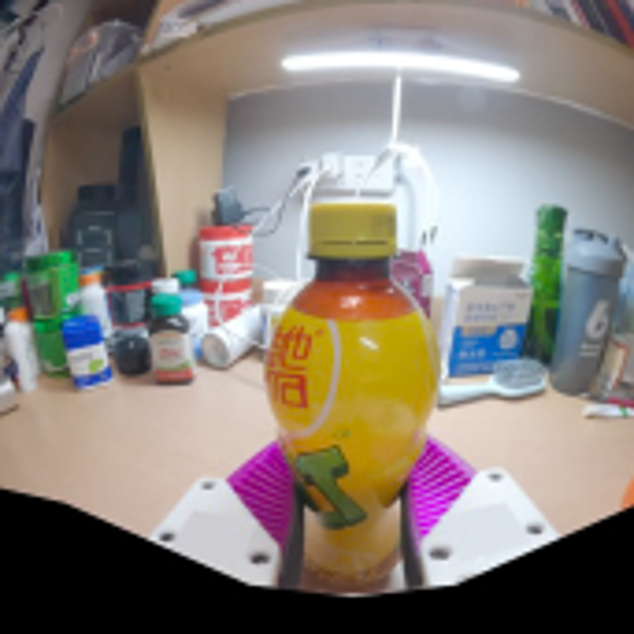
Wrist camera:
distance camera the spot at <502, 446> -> Around 26.5 cm
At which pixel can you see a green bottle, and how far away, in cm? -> <550, 279>, 37.5 cm
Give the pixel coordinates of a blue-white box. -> <494, 342>
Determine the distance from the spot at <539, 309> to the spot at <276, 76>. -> Around 60.2 cm
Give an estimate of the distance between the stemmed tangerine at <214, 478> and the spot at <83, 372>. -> This photo doesn't show any stemmed tangerine.
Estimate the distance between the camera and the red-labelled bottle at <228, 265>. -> Around 52.9 cm
